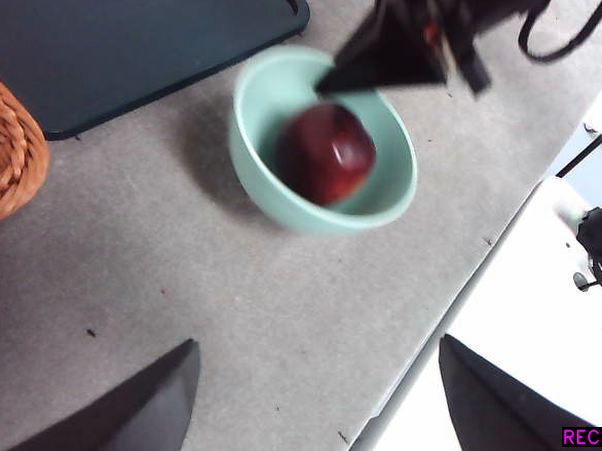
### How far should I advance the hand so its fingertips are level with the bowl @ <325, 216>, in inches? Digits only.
6.0

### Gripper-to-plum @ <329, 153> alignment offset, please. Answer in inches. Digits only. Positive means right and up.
[0.2, 0.8]

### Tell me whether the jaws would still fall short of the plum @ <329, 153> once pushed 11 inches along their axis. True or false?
False

